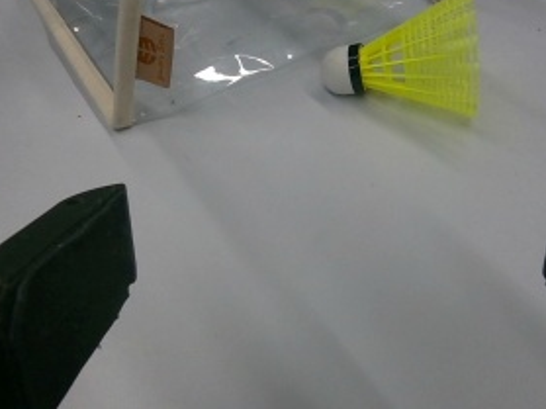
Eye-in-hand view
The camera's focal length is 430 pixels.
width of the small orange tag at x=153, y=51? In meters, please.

roughly 0.018 m

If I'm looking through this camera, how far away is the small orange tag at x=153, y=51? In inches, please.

The small orange tag at x=153, y=51 sits about 8.0 in away.

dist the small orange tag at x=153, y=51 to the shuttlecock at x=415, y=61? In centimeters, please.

About 12.8 cm.

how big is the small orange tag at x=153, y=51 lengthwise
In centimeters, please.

I'd put the small orange tag at x=153, y=51 at 3.1 cm.

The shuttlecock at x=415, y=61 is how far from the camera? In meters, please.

0.209 m.

